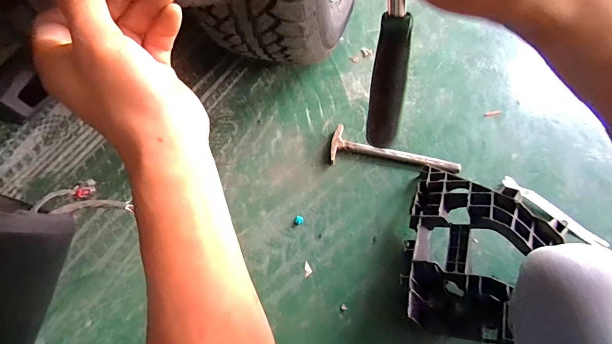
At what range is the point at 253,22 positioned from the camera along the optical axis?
65.5 cm

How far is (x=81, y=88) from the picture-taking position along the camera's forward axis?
0.206m

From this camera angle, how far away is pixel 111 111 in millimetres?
205

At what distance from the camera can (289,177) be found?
34.73 inches

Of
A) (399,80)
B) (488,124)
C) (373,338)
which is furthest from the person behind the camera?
(488,124)

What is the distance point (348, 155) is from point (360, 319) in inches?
14.55

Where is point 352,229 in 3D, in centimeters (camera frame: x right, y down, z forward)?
(10.4, 12.8, 81.5)

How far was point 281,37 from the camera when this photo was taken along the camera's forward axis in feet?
2.257

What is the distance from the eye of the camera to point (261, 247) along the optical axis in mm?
809

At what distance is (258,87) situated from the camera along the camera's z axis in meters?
1.001

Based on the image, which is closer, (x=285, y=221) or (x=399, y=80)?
(x=399, y=80)

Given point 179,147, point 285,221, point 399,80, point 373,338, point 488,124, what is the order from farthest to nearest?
1. point 488,124
2. point 285,221
3. point 373,338
4. point 179,147
5. point 399,80

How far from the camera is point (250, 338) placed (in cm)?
25.6

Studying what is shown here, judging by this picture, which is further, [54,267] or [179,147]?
[54,267]

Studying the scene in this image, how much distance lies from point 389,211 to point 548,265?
42.1 centimetres

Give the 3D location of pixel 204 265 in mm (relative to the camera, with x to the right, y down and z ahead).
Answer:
(-65, 60, 237)

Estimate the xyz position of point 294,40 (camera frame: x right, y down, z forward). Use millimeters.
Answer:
(-22, -249, 691)

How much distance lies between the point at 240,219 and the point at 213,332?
611mm

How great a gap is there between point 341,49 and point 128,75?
92.6 cm

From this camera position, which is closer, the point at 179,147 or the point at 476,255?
the point at 179,147

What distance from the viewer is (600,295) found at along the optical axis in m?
0.385

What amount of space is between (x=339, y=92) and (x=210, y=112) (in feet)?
1.136

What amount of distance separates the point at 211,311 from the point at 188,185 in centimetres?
8.4
